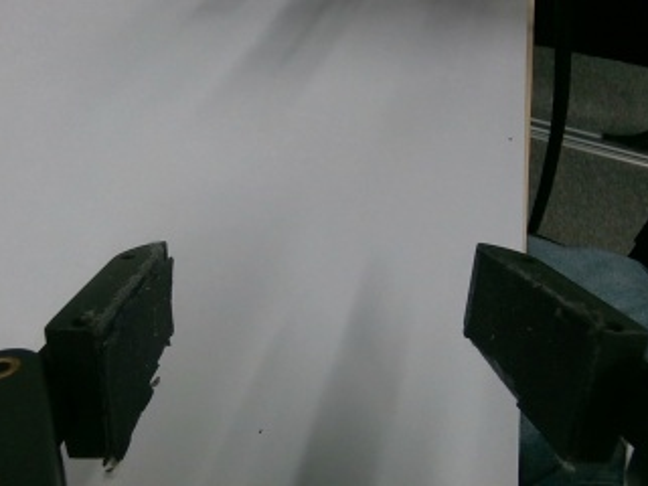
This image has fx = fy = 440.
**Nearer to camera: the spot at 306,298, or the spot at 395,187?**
spot at 306,298

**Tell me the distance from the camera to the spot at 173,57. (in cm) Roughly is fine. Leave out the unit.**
24

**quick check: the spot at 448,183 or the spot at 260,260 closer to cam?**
spot at 260,260

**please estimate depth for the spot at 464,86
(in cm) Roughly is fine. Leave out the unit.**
25

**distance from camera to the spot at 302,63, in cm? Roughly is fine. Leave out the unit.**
25

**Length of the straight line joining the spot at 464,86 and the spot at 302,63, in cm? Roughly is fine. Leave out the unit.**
9

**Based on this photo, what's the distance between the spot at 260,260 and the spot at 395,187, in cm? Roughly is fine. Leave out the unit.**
7

